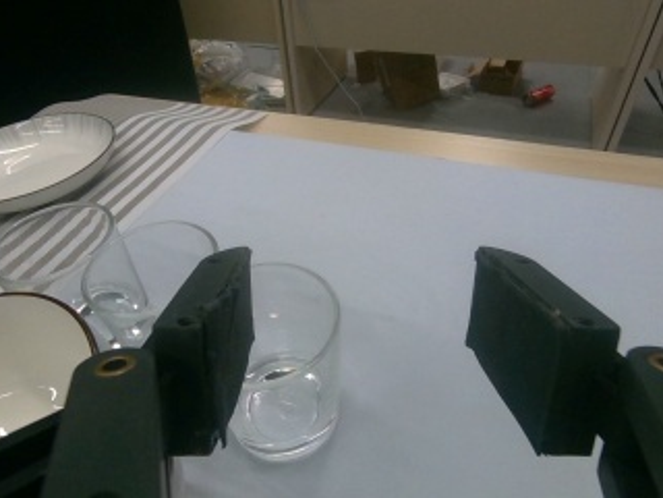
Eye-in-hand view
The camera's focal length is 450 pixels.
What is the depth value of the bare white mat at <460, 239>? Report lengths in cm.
36.5

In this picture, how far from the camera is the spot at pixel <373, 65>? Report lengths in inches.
86.7

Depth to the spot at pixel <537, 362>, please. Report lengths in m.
0.076

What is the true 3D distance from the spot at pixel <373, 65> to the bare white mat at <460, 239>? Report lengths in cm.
204.4

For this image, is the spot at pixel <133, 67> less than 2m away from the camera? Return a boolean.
true

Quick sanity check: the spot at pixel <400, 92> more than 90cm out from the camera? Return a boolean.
true

